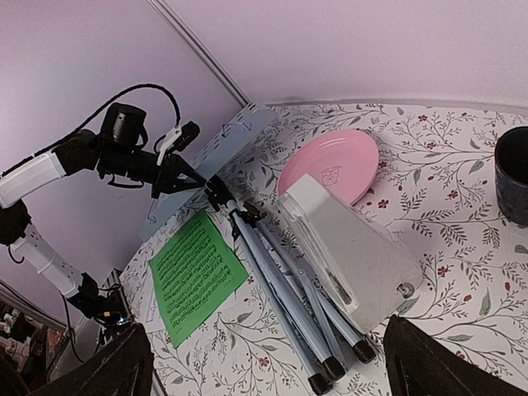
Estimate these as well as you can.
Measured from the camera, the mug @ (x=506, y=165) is two hundred forty-six millimetres away.
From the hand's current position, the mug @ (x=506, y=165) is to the right.
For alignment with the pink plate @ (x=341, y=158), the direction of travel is right.
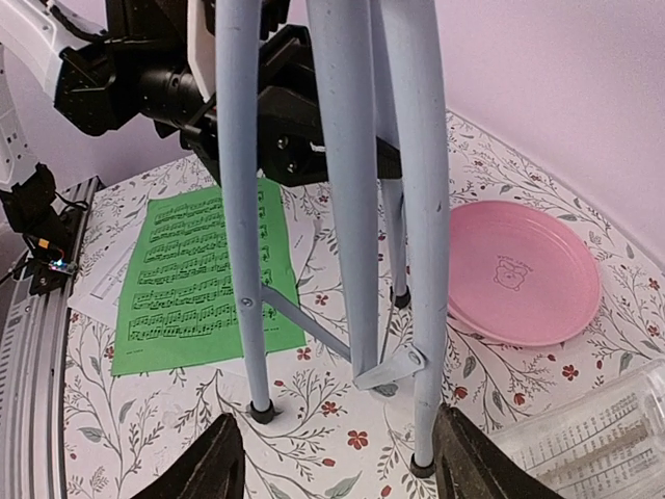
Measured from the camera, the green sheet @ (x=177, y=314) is three hundred fifty millimetres away.
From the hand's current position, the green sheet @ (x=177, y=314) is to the left.
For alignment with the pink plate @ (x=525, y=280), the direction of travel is right.
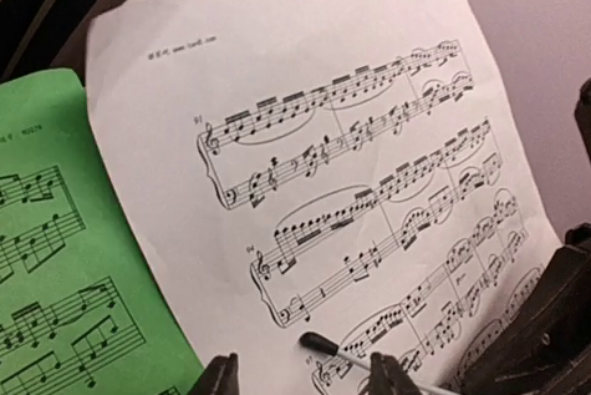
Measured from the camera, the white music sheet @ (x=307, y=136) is one hundred sixty-four millimetres away.
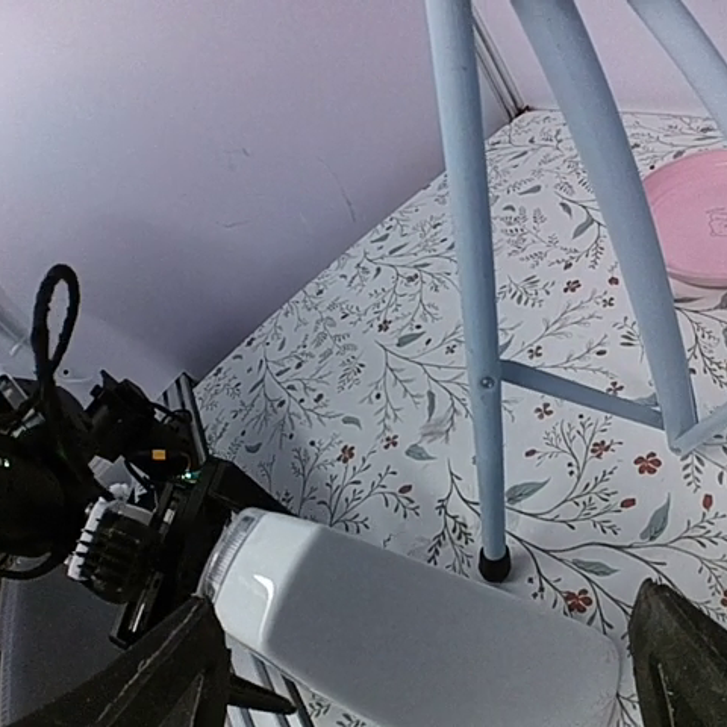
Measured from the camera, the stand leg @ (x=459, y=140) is one hundred forty-eight millimetres away.
